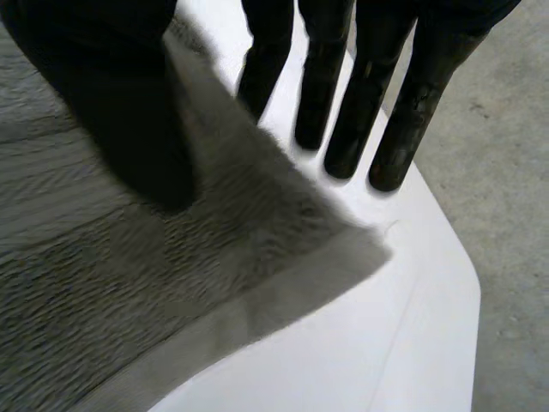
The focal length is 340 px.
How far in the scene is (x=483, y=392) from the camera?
0.597 metres

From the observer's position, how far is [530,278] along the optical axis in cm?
49.3

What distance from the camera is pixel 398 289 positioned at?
313 millimetres

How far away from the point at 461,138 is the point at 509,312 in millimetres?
287

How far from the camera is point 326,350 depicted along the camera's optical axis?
20.9cm

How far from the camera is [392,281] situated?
12.26 inches

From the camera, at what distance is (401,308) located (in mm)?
303

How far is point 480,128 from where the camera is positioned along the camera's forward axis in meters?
0.460

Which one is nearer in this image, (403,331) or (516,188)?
(403,331)

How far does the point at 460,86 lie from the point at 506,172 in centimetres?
13.4

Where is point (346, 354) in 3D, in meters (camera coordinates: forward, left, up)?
(0.221, -0.049, -0.099)

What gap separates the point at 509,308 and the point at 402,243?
11.85 inches

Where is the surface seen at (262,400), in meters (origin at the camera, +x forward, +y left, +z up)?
(0.165, 0.004, -0.097)

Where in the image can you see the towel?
(129, 283)

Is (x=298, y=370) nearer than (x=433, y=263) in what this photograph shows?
Yes

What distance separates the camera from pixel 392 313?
0.286 m

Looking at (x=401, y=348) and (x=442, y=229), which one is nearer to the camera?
(x=401, y=348)

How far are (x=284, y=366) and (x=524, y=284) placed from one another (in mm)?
490
